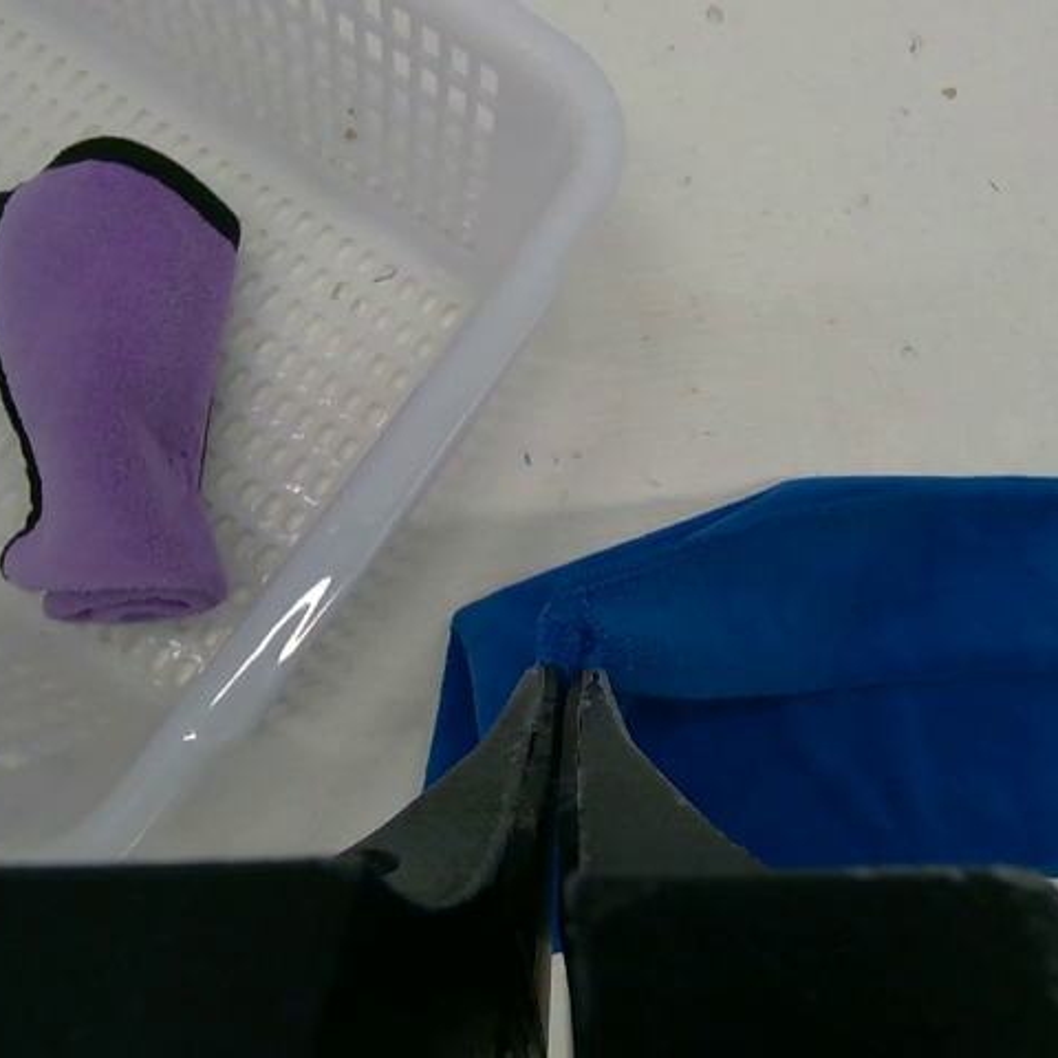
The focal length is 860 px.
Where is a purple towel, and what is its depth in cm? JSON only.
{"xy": [111, 252], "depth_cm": 25.4}
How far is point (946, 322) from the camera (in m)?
0.348
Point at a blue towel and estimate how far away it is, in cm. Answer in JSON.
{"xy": [1048, 673], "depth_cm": 31.5}
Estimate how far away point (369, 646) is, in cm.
29.8
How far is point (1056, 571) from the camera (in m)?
0.323
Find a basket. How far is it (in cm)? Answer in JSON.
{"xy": [415, 155], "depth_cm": 29.0}
